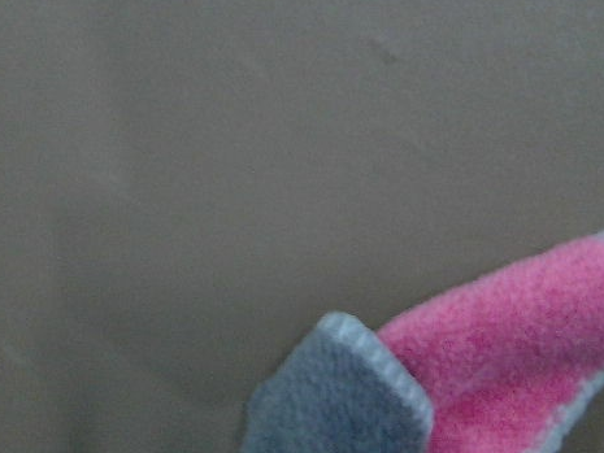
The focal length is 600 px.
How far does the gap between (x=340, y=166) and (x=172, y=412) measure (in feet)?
0.276

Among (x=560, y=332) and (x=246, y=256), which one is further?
(x=246, y=256)

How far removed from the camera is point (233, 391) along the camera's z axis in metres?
0.163

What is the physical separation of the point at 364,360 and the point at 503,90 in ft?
0.221

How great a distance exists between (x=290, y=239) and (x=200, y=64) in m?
0.047

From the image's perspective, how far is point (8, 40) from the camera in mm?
148

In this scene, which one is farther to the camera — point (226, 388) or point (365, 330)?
point (226, 388)

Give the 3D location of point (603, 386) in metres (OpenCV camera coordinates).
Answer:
(0.065, 0.034, 0.132)

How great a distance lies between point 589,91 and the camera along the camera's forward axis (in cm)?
12.7

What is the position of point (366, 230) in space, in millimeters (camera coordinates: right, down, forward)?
(16, 1, 144)

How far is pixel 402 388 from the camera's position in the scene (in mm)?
137

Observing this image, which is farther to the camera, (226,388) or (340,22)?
(226,388)

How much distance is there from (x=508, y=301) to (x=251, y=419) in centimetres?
7.3

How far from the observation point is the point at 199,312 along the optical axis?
0.159m

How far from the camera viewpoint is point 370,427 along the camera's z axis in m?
0.138

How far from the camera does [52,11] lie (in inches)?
5.65

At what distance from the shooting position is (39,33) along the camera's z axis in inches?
5.73

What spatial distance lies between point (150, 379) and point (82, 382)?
2.1 centimetres

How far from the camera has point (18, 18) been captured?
14.6cm

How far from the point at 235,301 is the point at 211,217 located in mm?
23

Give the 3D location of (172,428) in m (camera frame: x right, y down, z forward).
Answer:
(-0.036, 0.056, 0.170)
